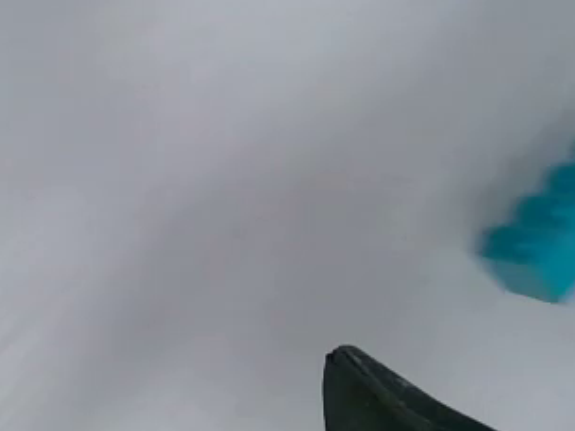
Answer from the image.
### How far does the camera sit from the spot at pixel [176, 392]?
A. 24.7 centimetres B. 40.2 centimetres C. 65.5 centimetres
A

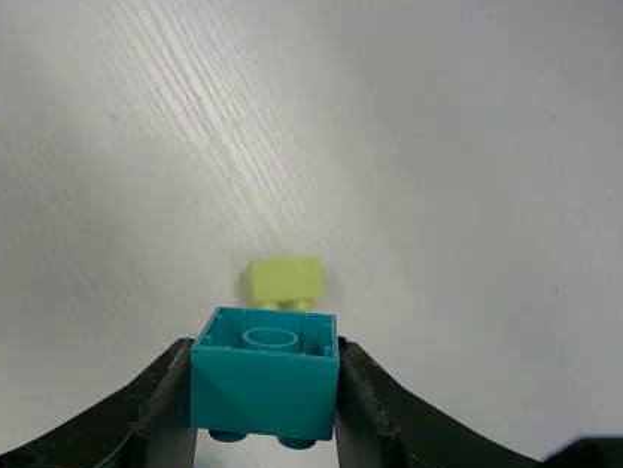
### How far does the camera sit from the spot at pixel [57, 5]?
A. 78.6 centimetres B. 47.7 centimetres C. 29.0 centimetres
C

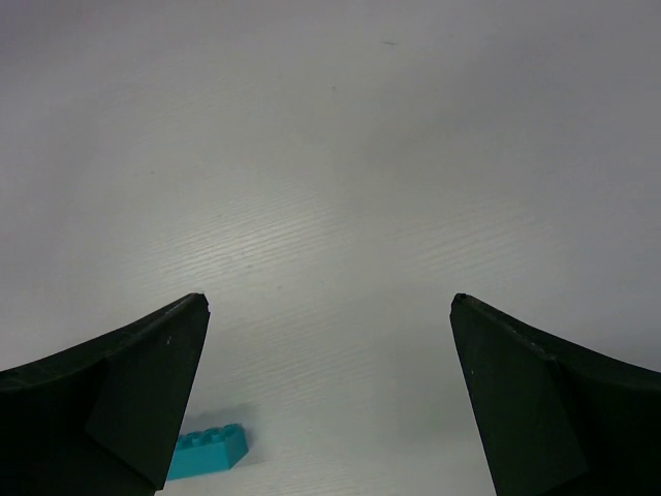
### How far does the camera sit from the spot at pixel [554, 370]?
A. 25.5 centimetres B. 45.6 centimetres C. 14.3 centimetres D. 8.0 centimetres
D

